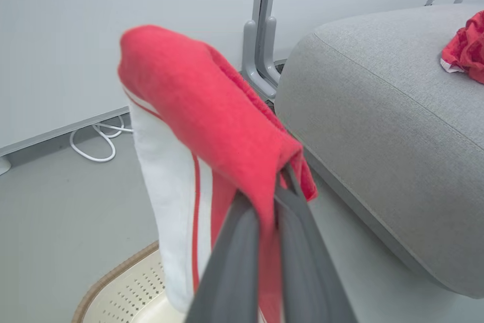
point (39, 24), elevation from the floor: 309 mm
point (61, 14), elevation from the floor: 319 mm
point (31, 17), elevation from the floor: 324 mm
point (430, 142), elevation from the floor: 305 mm
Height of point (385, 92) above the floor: 321 mm
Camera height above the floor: 526 mm
